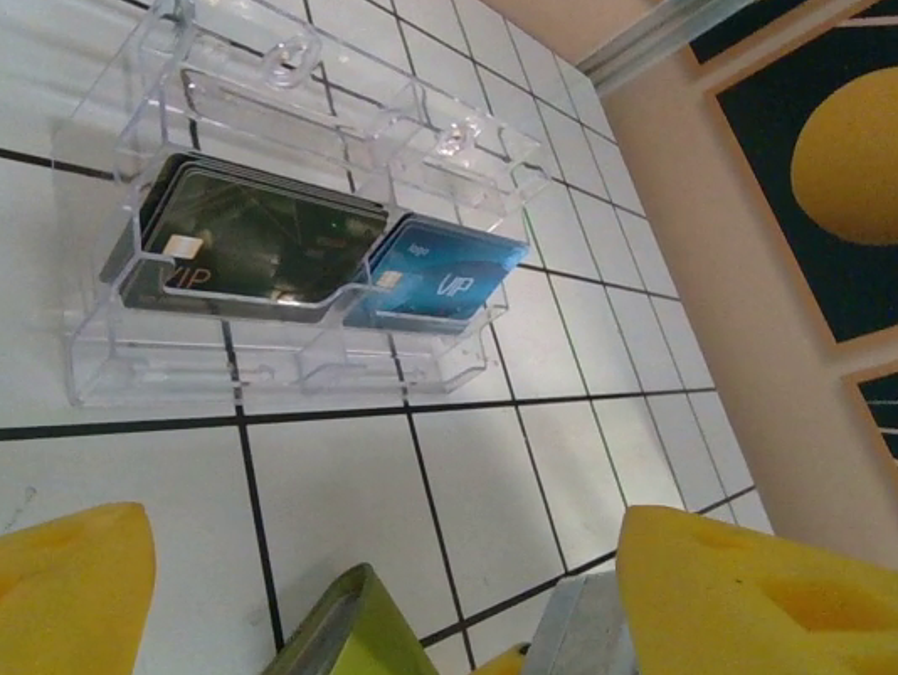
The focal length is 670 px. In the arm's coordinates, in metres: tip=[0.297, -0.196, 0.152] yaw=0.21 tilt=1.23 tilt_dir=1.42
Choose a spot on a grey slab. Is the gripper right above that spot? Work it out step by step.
Grey slab: pixel (579, 637)
Going straight down, the gripper lands at: (7, 640)
Offset right in the image: about 0.085 m
Offset up in the image: about -0.002 m
Image right, in the arm's axes = (cos(yaw), sin(yaw)) = (cos(0.21), sin(0.21)) = (0.978, 0.208)
Image up, in the arm's axes = (-sin(yaw), cos(yaw)) = (-0.208, 0.978)
Move = offset right * image right + offset up * image up = 0.085 * (0.978, 0.208) + (-0.002) * (-0.208, 0.978) = (0.084, 0.016) m
Target = tip + move = (0.297, -0.196) + (0.084, 0.016) = (0.381, -0.180) m
Length of the move = sqrt(0.084^2 + 0.016^2) = 0.086 m
Lined up (within 0.02 m)? 0.086 >= 0.02, so no
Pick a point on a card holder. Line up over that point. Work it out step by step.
Card holder: pixel (251, 244)
Going straight down, the gripper lands at: (7, 640)
Offset right in the image: about 0.023 m
Offset up in the image: about 0.117 m
Image right, in the arm's axes = (cos(yaw), sin(yaw)) = (cos(0.21), sin(0.21)) = (0.978, 0.208)
Image up, in the arm's axes = (-sin(yaw), cos(yaw)) = (-0.208, 0.978)
Move = offset right * image right + offset up * image up = 0.023 * (0.978, 0.208) + 0.117 * (-0.208, 0.978) = (-0.002, 0.119) m
Target = tip + move = (0.297, -0.196) + (-0.002, 0.119) = (0.295, -0.077) m
Length of the move = sqrt((-0.002)^2 + 0.119^2) = 0.119 m
Already lined up (within 0.02 m)? 0.119 >= 0.02, so no
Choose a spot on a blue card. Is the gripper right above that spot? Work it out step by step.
Blue card: pixel (436, 275)
Going straight down, the gripper lands at: (7, 640)
Offset right in the image: about 0.115 m
Offset up in the image: about 0.151 m
Image right, in the arm's axes = (cos(yaw), sin(yaw)) = (cos(0.21), sin(0.21)) = (0.978, 0.208)
Image up, in the arm's axes = (-sin(yaw), cos(yaw)) = (-0.208, 0.978)
Move = offset right * image right + offset up * image up = 0.115 * (0.978, 0.208) + 0.151 * (-0.208, 0.978) = (0.081, 0.172) m
Target = tip + move = (0.297, -0.196) + (0.081, 0.172) = (0.378, -0.024) m
Length of the move = sqrt(0.081^2 + 0.172^2) = 0.190 m
Lined up (within 0.02 m)? 0.190 >= 0.02, so no
